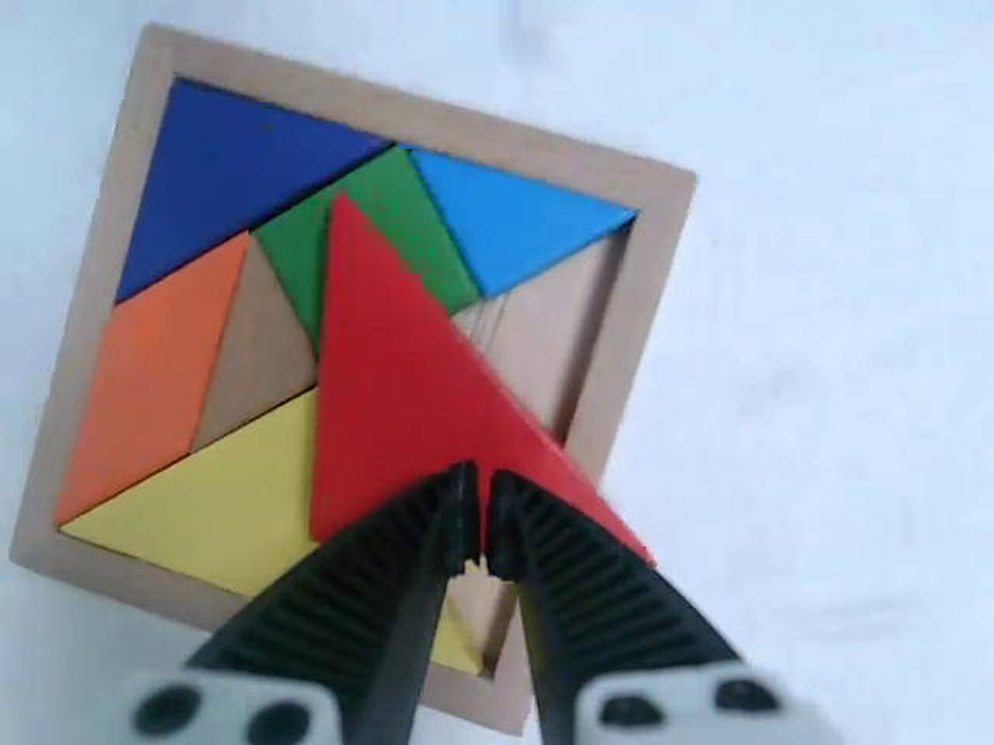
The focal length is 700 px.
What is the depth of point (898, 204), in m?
0.142
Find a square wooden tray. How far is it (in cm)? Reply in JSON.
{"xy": [421, 128], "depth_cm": 14.6}
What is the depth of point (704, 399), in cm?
14.8
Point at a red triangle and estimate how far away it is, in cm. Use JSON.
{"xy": [406, 404], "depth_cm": 14.5}
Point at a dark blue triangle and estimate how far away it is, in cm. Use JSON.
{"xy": [235, 155], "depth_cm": 15.1}
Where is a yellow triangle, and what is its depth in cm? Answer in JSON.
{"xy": [219, 497], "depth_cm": 15.7}
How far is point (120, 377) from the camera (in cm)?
15.7
